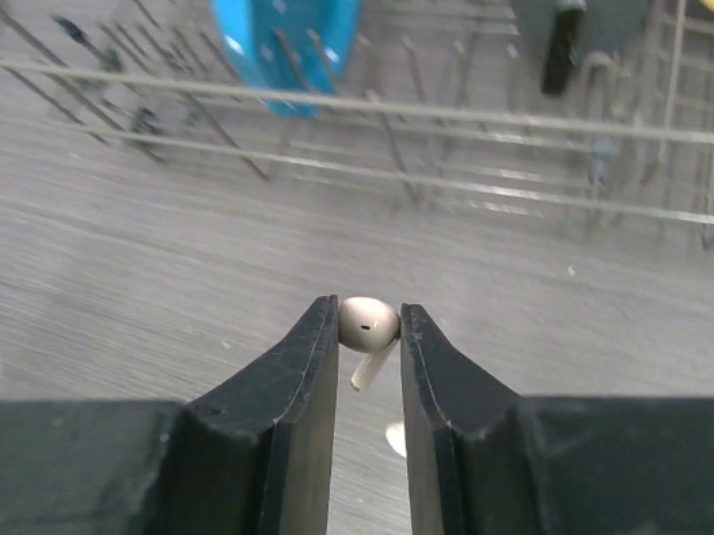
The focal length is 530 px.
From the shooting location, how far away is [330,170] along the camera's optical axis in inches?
16.33

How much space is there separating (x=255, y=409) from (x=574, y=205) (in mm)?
334

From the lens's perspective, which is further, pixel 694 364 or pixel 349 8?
pixel 349 8

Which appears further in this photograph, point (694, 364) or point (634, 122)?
point (634, 122)

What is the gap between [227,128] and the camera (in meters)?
0.45

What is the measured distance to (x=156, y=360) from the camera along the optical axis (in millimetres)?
402

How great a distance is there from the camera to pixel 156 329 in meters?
0.41

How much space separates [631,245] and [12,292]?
483 millimetres

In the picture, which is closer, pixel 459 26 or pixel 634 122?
pixel 634 122

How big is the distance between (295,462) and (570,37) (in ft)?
0.98

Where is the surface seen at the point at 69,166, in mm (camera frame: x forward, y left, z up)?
(478, 255, 90)

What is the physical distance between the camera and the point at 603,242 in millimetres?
349

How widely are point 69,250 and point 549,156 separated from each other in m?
0.39

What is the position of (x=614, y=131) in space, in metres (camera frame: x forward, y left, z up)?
(0.201, -0.100, 0.053)

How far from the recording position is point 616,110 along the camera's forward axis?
0.36 metres

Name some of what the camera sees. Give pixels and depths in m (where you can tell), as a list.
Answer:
- stem (364, 367)
- earbud (369, 319): 0.140 m

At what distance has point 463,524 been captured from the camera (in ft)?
0.18

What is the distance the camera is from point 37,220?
46.8 cm
